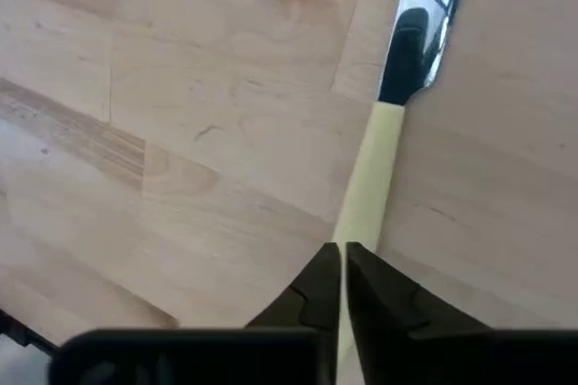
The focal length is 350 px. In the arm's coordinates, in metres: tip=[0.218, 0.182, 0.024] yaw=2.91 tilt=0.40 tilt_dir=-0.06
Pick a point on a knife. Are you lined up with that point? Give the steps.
Knife: pixel (375, 162)
Spot straight below the gripper: (358, 224)
Gap right in the image ≈ 0.005 m
Gap up in the image ≈ 0.024 m
Image right, in the arm's axes = (cos(yaw), sin(yaw)) = (cos(2.91), sin(2.91)) = (-0.973, 0.230)
Image up, in the arm's axes = (-sin(yaw), cos(yaw)) = (-0.230, -0.973)
Move = gap right · image right + gap up · image up = 0.005 · (-0.973, 0.230) + 0.024 · (-0.230, -0.973) = (-0.010, -0.022) m
Goal = tip + move = (0.218, 0.182) + (-0.010, -0.022) = (0.208, 0.160) m
Length of the move = √((-0.010)² + (-0.022)²) = 0.024 m
Lined up (within 0.02 m)? 0.024 ≥ 0.02, so no
